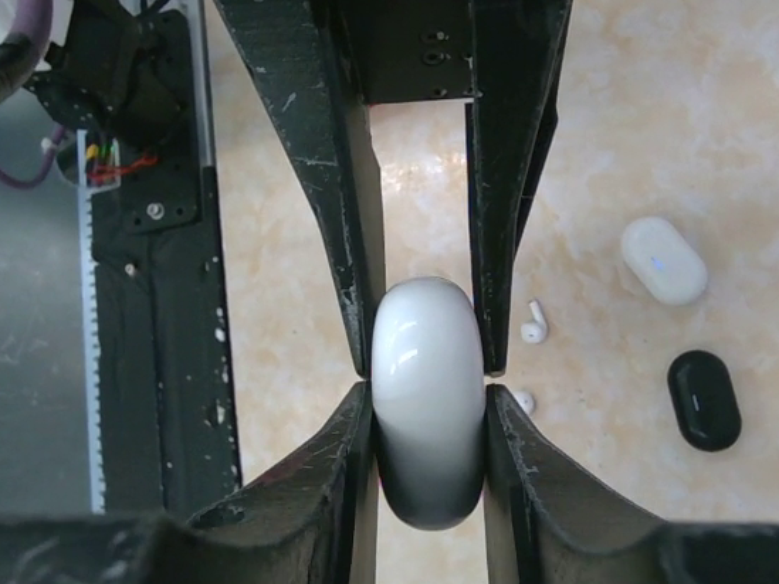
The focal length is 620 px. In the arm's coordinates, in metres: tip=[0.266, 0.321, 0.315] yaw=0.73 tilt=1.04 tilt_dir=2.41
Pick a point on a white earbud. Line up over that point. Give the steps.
White earbud: at (534, 330)
Going straight down, the gripper lands at: (436, 397)
Error right in the image ≈ 0.015 m
Error up in the image ≈ 0.057 m
Image right, in the arm's axes = (cos(yaw), sin(yaw)) = (cos(0.73), sin(0.73)) = (0.745, 0.667)
Image up, in the arm's axes = (-sin(yaw), cos(yaw)) = (-0.667, 0.745)
Move = error right * image right + error up * image up = 0.015 * (0.745, 0.667) + 0.057 * (-0.667, 0.745) = (-0.027, 0.052) m
Target = tip + move = (0.266, 0.321) + (-0.027, 0.052) = (0.239, 0.373) m
Distance to move = sqrt((-0.027)^2 + 0.052^2) = 0.059 m
Lined up before the move (within 0.02 m)? 0.059 >= 0.02, so no
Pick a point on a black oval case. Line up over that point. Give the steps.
Black oval case: at (701, 383)
Going straight down, the gripper lands at: (436, 397)
Error right in the image ≈ 0.123 m
Error up in the image ≈ 0.019 m
Image right, in the arm's axes = (cos(yaw), sin(yaw)) = (cos(0.73), sin(0.73)) = (0.745, 0.667)
Image up, in the arm's axes = (-sin(yaw), cos(yaw)) = (-0.667, 0.745)
Move = error right * image right + error up * image up = 0.123 * (0.745, 0.667) + 0.019 * (-0.667, 0.745) = (0.079, 0.096) m
Target = tip + move = (0.266, 0.321) + (0.079, 0.096) = (0.345, 0.417) m
Distance to move = sqrt(0.079^2 + 0.096^2) = 0.124 m
Lined up before the move (within 0.02 m)? 0.124 >= 0.02, so no
